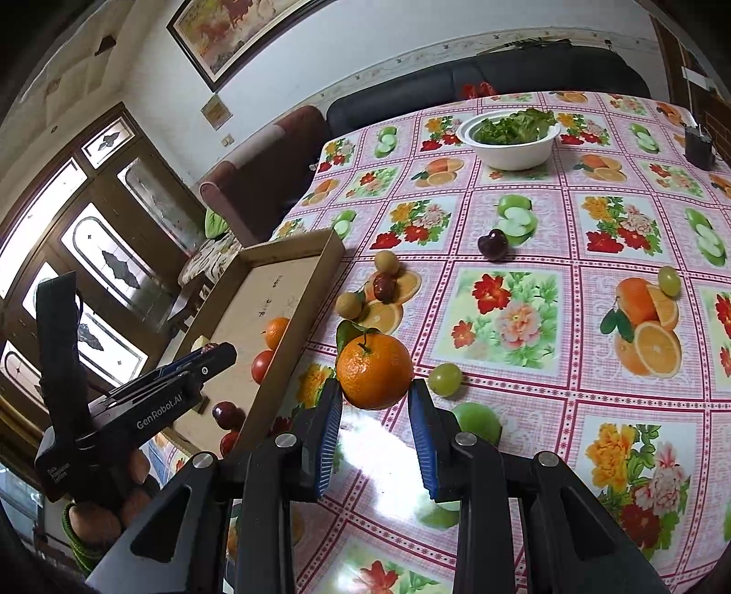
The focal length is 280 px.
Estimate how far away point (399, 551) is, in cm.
13.0
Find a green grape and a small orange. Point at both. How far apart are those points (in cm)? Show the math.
Green grape: at (445, 378), depth ≈ 18.2 cm
Small orange: at (374, 368), depth ≈ 10.6 cm
Gap across the image ≈ 5.3 cm
Depth gap = 18.2 - 10.6 = 7.6 cm
Straight-line distance = √(gap across the image² + depth gap²) = √(5.3² + 7.6²) = 9.3 cm
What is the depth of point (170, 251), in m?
2.499
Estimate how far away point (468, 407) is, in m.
0.177
